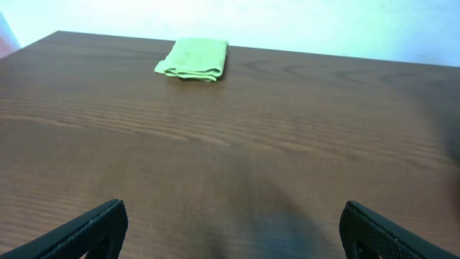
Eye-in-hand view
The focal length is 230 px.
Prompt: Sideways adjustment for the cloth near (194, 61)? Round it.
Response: Left by 7 cm

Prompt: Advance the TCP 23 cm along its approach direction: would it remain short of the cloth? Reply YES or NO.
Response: YES

